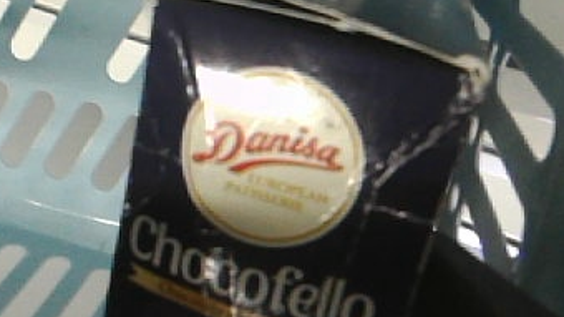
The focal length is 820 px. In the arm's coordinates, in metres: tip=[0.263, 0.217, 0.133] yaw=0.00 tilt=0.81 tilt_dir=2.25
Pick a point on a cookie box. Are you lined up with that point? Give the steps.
Cookie box: at (269, 304)
Spot straight below the gripper: (188, 298)
Offset right in the picture ≈ 0.020 m
Offset up in the picture ≈ 0.000 m
Picture right, in the arm's axes = (cos(yaw), sin(yaw)) = (cos(0.00), sin(0.00)) = (1.000, 0.000)
Picture up, in the arm's axes = (-sin(yaw), cos(yaw)) = (0.000, 1.000)
Move = offset right * picture right + offset up * picture up = 0.020 * (1.000, 0.000) + 0.000 * (0.000, 1.000) = (0.020, 0.000) m
Goal = tip + move = (0.263, 0.217) + (0.020, 0.000) = (0.283, 0.217) m
Length of the move = sqrt(0.020^2 + 0.000^2) = 0.02000 m
Lined up (within 0.02 m)? 0.02000 >= 0.02, so no
